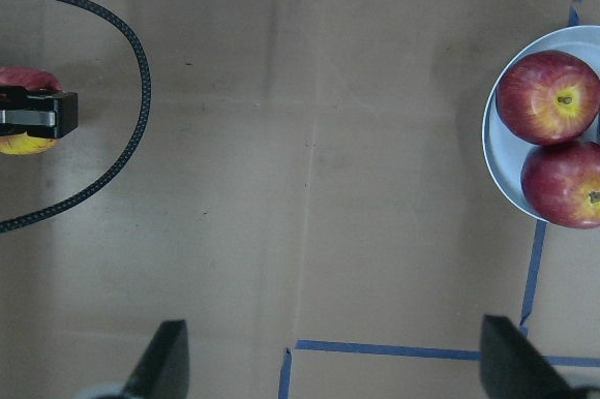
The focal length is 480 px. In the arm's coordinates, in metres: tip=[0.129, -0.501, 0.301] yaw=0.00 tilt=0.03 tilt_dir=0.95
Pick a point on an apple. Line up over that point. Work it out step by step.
Apple: pixel (549, 93)
Going straight down, the gripper lands at: (303, 190)
Offset right in the image ≈ 0.197 m
Offset up in the image ≈ 0.085 m
Image right, in the arm's axes = (cos(yaw), sin(yaw)) = (cos(0.00), sin(0.00)) = (1.000, 0.000)
Image up, in the arm's axes = (-sin(yaw), cos(yaw)) = (0.000, 1.000)
Move = offset right × image right + offset up × image up = 0.197 × (1.000, 0.000) + 0.085 × (0.000, 1.000) = (0.197, 0.085) m
Target = tip + move = (0.129, -0.501) + (0.197, 0.085) = (0.326, -0.416) m
Distance to move = √(0.197² + 0.085²) = 0.215 m
Lined up already (within 0.02 m)? 0.215 ≥ 0.02, so no
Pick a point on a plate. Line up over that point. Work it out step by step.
Plate: pixel (598, 44)
Going straight down, the gripper lands at: (303, 190)
Offset right in the image ≈ 0.274 m
Offset up in the image ≈ 0.131 m
Image right, in the arm's axes = (cos(yaw), sin(yaw)) = (cos(0.00), sin(0.00)) = (1.000, 0.000)
Image up, in the arm's axes = (-sin(yaw), cos(yaw)) = (0.000, 1.000)
Move = offset right × image right + offset up × image up = 0.274 × (1.000, 0.000) + 0.131 × (0.000, 1.000) = (0.274, 0.131) m
Target = tip + move = (0.129, -0.501) + (0.274, 0.131) = (0.403, -0.370) m
Distance to move = √(0.274² + 0.131²) = 0.304 m
Lined up already (within 0.02 m)? 0.304 ≥ 0.02, so no
